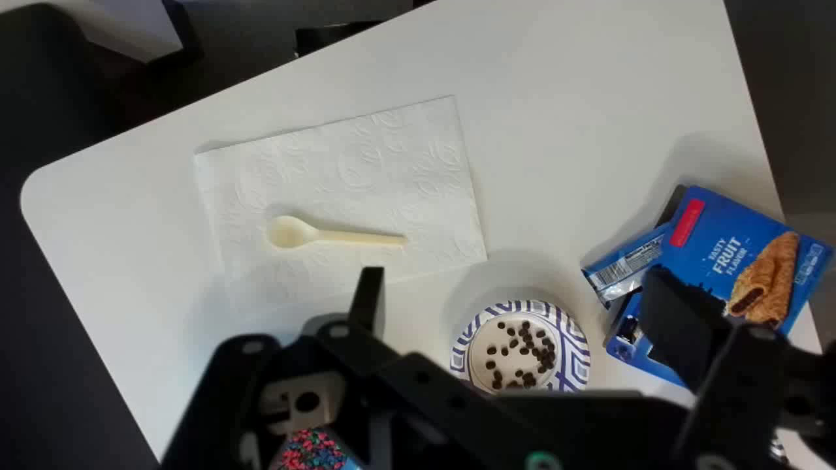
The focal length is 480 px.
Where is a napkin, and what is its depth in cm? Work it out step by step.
Location: (367, 173)
Edge pixels: (214, 236), (469, 178)
Size in pixels = sqrt((469 - 214)^2 + (236 - 178)^2) = 262 px
Physical size: about 28.5 cm
Distance = focal length * physical size / size in pixels = 480 * 28.5 / 262 = 52.2 cm
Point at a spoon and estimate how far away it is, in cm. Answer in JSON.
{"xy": [291, 232], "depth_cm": 51.9}
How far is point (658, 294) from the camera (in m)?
0.15
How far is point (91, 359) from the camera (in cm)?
77.0
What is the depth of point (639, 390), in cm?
55.1
